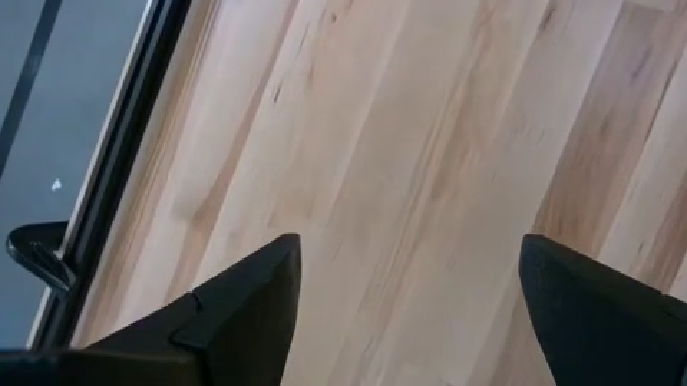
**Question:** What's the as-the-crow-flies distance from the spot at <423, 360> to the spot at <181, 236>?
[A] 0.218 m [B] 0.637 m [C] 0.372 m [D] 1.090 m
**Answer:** A

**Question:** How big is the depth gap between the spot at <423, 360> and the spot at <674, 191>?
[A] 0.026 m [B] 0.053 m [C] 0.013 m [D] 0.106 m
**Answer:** B

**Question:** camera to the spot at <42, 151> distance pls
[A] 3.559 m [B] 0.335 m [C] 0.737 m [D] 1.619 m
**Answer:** D

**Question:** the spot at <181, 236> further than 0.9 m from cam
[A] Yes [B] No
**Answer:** B

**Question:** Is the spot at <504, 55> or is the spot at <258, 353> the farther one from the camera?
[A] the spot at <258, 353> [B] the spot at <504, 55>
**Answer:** B

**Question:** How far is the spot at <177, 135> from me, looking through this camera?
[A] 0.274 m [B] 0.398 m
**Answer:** B

